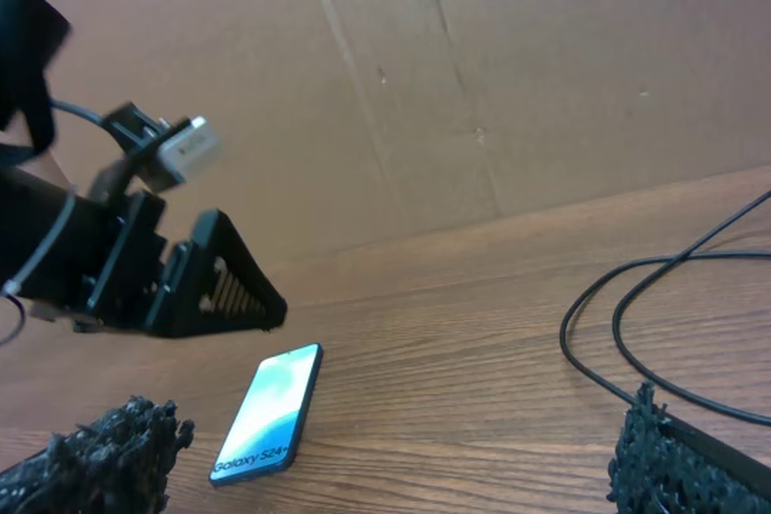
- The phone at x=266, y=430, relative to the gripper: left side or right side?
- Left
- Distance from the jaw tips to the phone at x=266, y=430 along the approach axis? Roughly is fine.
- 23 centimetres
